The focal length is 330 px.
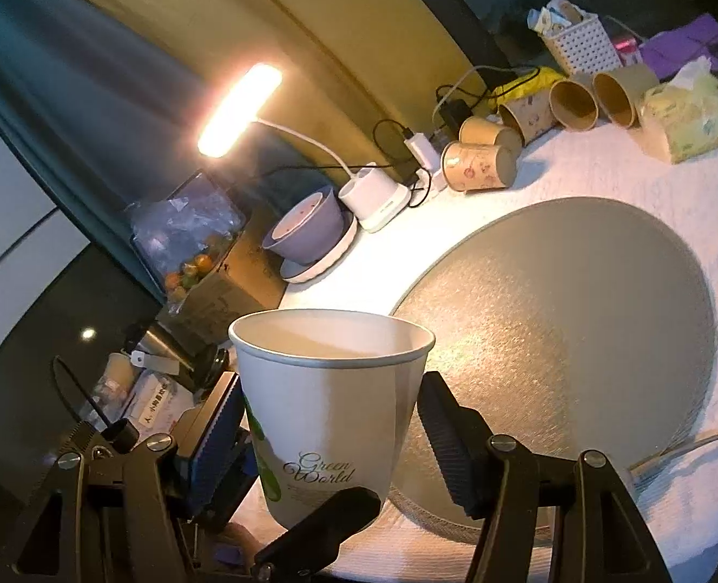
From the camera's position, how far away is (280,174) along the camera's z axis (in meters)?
0.619

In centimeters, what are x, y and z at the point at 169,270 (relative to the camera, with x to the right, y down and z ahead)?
(-38.3, -4.3, 59.7)

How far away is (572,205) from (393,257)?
25.1 cm

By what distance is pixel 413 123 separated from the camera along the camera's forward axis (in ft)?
1.681

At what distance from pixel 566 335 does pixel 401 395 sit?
0.176 meters

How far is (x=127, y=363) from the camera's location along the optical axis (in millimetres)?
491

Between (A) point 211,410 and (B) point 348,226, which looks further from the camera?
(B) point 348,226

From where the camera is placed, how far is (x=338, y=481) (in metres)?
0.095

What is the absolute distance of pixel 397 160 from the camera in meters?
0.563

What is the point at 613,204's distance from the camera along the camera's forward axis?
236 millimetres

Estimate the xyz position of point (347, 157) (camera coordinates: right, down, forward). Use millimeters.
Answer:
(-18, -237, 559)

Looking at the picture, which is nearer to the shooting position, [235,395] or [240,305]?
[235,395]

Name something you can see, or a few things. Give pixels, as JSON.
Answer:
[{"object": "tissue pack", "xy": [686, 114]}]

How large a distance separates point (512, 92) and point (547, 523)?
20.93 inches

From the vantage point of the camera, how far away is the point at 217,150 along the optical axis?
1.365 ft

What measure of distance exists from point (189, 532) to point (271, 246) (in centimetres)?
47.3

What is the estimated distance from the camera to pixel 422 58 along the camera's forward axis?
0.435 meters

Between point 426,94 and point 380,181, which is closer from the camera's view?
point 426,94
